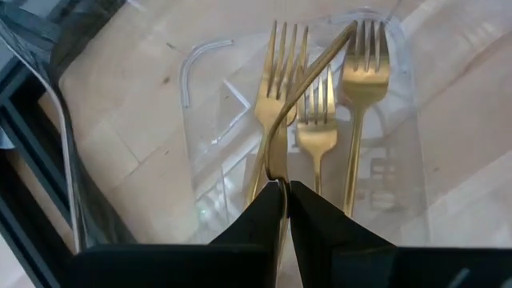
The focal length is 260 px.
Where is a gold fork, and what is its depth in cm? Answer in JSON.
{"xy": [317, 125], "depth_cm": 14.8}
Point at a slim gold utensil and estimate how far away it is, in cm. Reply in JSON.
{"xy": [273, 93], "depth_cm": 15.4}
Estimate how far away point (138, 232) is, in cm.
19.1
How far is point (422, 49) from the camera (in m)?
0.152
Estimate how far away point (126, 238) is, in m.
0.191
